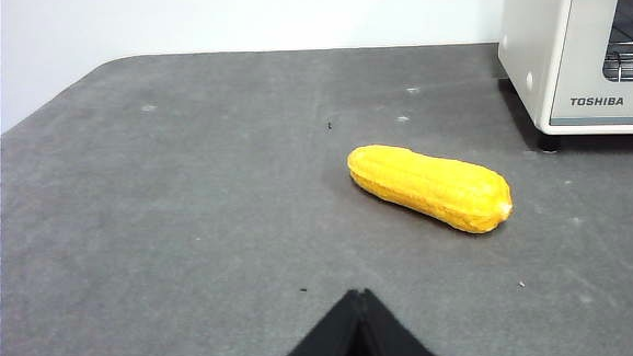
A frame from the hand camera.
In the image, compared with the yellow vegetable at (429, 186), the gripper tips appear lower.
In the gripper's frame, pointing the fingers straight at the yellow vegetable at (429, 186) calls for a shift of 0.048 meters right and 0.037 meters down.
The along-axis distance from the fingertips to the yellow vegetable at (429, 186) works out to 0.221 meters.
